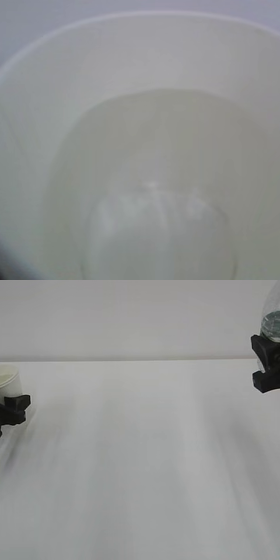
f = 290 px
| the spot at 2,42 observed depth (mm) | 309 |
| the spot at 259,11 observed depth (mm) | 347 |
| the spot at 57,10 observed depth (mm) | 296 |
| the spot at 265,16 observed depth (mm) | 353 |
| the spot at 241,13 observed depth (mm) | 344 |
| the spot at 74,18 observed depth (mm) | 306 |
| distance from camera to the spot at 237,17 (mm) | 347 |
